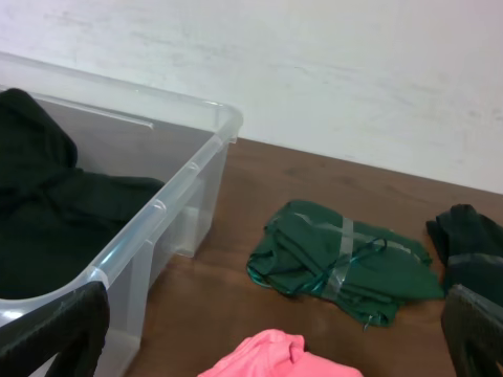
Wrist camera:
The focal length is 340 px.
Prompt: To push the container at pixel (x=146, y=131) off the farther of the photo's left and right edges, which side of it do I poke, left or right? Return JSON.
Response: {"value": "left"}

Prompt: A hand reaching in from which edge of the photo is less likely to knock the container at pixel (x=146, y=131), left or right? Return JSON.
Response: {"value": "right"}

